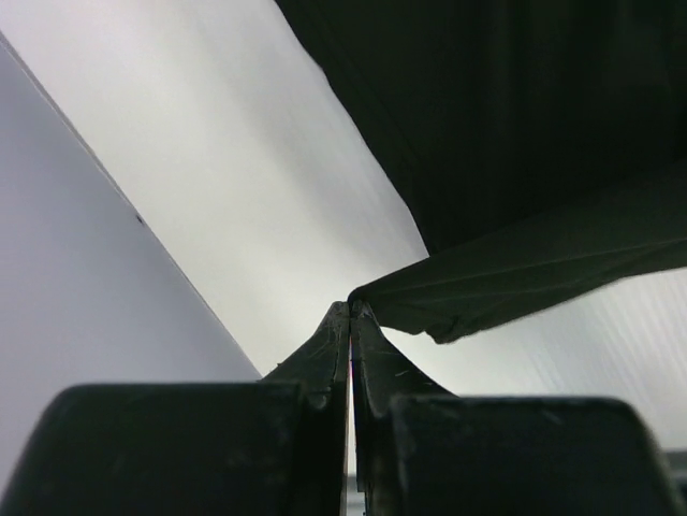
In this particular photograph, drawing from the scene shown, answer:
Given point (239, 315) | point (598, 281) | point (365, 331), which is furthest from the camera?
point (239, 315)

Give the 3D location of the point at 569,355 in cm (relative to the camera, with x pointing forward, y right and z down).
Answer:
(22.3, 11.8, 5.2)

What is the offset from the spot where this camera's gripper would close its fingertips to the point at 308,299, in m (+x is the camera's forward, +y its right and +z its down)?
(0.114, -0.026, 0.006)

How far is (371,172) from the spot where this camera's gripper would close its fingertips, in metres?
0.085

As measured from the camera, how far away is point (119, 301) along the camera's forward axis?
308 mm

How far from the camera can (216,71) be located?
207mm

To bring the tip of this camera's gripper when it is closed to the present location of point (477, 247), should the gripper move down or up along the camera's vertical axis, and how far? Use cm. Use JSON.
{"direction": "up", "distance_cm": 2.4}

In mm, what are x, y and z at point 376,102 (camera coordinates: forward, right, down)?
(185, 12, -69)

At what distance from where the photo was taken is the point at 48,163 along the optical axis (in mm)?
281

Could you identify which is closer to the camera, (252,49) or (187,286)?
(252,49)

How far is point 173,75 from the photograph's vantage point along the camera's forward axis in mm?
216

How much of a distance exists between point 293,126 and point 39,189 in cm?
19.7

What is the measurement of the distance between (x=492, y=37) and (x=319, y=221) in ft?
0.395

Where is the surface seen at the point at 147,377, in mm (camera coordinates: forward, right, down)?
(307, -148, 88)

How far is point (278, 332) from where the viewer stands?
28.6 cm

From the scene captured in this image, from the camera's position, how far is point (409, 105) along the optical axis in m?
0.181

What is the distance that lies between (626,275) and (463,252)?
7.3cm

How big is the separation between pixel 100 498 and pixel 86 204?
1.022ft

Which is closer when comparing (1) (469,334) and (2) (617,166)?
(2) (617,166)

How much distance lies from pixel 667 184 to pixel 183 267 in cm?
26.8

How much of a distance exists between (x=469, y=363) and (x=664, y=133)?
150 millimetres

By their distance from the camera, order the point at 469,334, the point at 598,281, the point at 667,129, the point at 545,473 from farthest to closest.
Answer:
the point at 469,334 > the point at 598,281 > the point at 667,129 > the point at 545,473

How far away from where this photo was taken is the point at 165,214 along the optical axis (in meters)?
0.266

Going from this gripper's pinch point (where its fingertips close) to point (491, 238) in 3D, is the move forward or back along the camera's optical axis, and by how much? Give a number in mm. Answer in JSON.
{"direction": "forward", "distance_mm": 35}

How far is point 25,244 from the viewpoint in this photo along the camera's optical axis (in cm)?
27.0

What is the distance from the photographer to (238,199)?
242 millimetres

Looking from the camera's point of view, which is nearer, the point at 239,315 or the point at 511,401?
the point at 511,401
